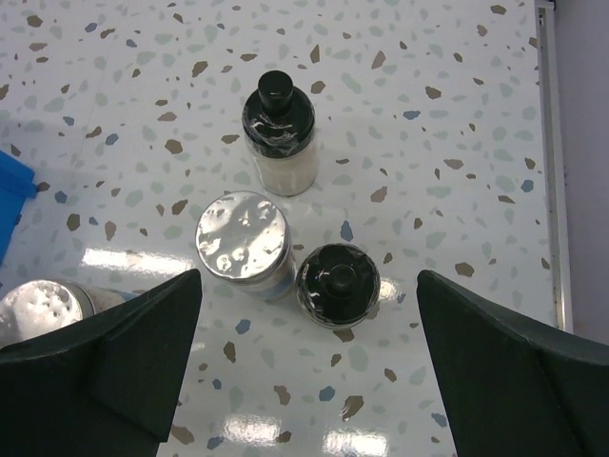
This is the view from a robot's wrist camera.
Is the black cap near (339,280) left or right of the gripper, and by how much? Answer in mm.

right 18

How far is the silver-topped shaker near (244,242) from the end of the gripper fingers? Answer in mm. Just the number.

89

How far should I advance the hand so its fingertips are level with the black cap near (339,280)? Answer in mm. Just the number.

43

